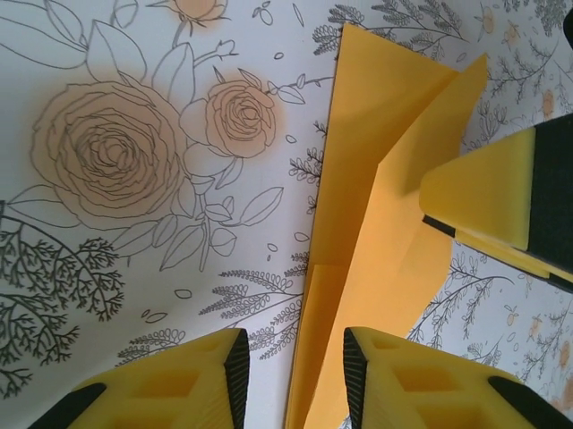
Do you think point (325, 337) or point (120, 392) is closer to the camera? point (120, 392)
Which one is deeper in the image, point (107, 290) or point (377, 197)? point (377, 197)
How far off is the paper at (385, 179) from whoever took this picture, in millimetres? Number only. 132
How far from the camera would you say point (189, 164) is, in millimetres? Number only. 109
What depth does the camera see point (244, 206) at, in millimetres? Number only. 120
